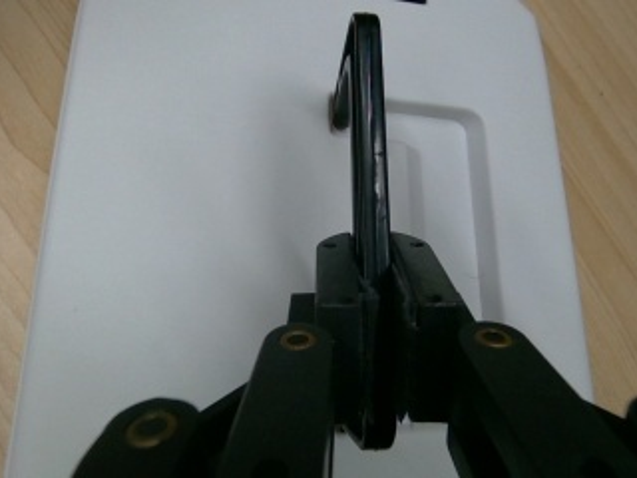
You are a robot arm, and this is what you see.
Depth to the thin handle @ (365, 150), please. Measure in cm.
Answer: 9.5 cm
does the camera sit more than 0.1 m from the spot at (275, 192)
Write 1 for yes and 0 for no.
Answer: 1
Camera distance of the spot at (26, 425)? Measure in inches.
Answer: 5.6 in
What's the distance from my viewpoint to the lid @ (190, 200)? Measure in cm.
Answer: 16.4 cm
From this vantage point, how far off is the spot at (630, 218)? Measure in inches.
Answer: 7.9 in
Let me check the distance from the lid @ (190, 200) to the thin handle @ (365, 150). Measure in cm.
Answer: 9.1 cm
